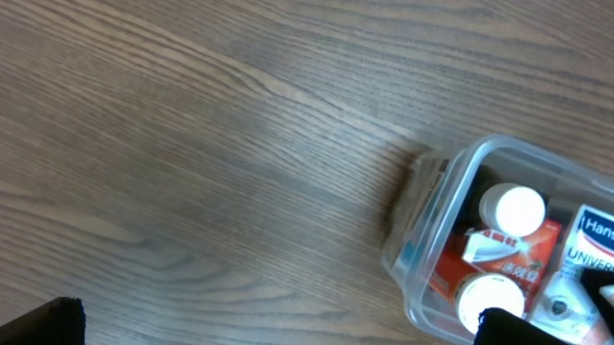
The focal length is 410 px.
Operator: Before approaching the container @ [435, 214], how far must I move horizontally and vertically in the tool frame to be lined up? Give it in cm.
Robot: right by 10.0, down by 6.3
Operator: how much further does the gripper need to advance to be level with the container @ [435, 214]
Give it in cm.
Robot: 15.3
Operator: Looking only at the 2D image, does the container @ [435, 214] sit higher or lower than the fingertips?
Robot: higher
